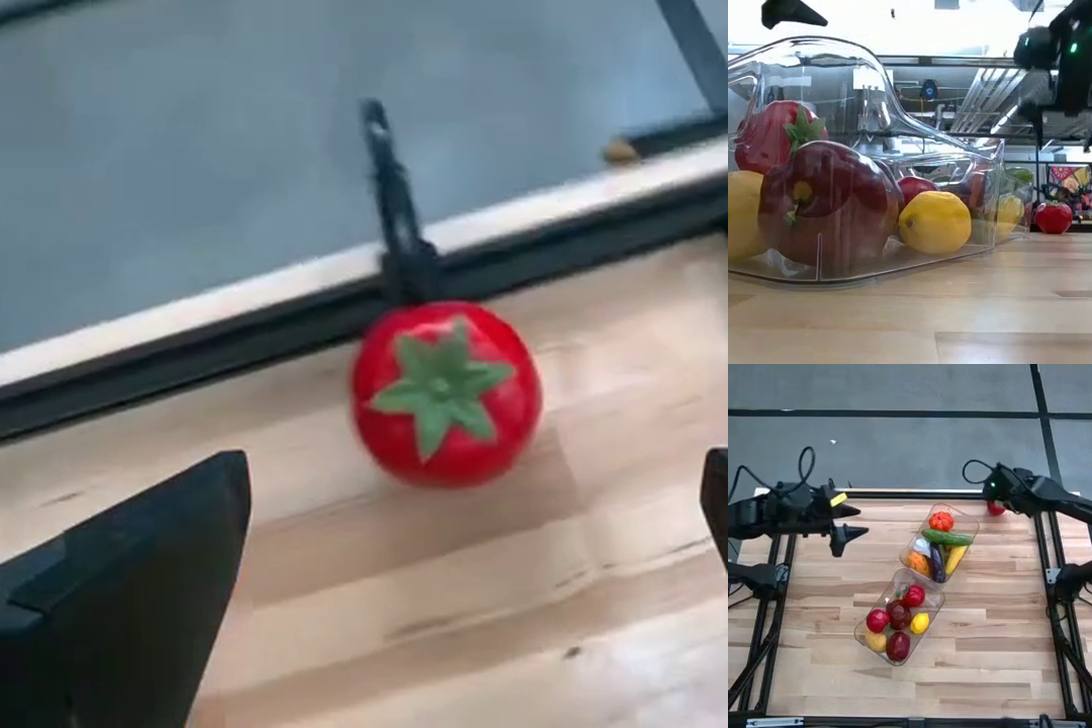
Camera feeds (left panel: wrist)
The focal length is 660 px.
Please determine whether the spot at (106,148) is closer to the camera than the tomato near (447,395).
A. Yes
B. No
B
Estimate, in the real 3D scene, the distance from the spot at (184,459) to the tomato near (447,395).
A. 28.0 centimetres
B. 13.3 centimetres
B
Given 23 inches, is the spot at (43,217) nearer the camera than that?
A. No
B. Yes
A
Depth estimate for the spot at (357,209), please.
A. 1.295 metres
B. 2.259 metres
A
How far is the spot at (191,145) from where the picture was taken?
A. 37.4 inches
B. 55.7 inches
B
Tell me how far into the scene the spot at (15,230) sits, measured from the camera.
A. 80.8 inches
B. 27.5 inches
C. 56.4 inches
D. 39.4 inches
C
